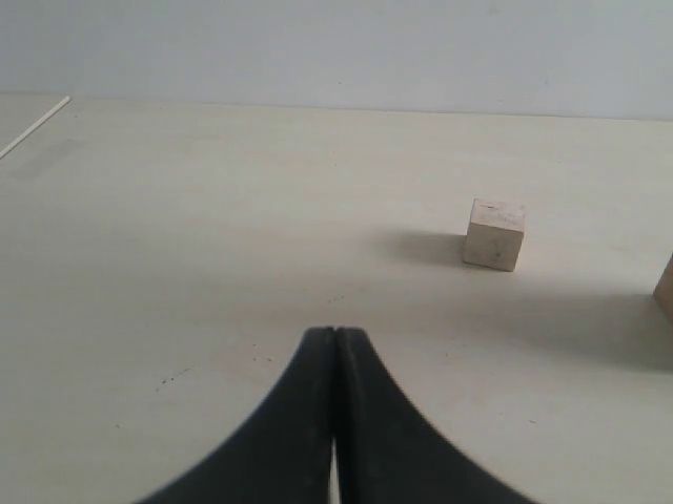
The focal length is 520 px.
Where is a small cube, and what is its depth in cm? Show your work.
Location: (494, 240)
Opposite edges: (487, 267), (502, 202)
Size in pixels = √((502 − 487)² + (267 − 202)²) = 67 px
True size ≈ 5.3 cm
Depth = focal length × true size / size in pixels = 520 × 5.3 / 67 = 41.1 cm
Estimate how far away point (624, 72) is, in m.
0.623
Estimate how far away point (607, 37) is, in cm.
60.1
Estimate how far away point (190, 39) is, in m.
0.631
